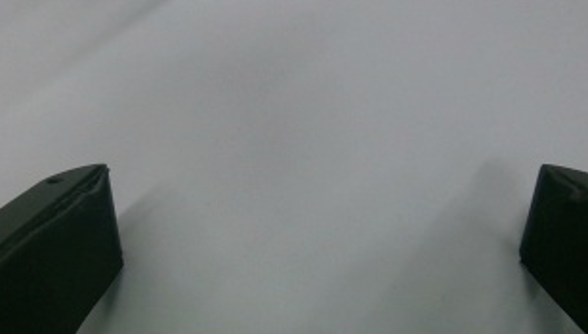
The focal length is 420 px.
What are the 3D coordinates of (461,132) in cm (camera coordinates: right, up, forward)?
(4.9, 1.0, 12.1)

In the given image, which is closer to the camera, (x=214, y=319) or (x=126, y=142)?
(x=214, y=319)

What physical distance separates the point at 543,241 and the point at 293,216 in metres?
0.058

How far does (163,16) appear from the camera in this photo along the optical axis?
139 millimetres

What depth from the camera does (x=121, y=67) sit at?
0.429 feet

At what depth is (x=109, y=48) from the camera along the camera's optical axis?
134 millimetres

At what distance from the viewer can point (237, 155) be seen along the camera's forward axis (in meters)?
0.118

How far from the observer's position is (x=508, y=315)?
0.099 meters

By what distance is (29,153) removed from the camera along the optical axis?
0.390 ft

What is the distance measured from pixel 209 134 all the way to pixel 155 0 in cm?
5.6

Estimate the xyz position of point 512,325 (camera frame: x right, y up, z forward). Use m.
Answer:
(0.053, -0.039, 0.099)

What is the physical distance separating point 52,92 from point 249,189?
69mm

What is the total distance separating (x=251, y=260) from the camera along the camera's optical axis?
0.347 feet

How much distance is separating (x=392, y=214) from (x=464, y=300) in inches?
1.09

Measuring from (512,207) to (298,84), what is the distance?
7.0cm

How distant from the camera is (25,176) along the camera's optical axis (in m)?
0.116

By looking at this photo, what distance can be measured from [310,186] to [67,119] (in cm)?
7.5

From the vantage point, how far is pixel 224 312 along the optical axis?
0.100 m

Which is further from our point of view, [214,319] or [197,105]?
[197,105]

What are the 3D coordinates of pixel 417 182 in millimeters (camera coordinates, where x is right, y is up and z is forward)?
(34, -4, 114)
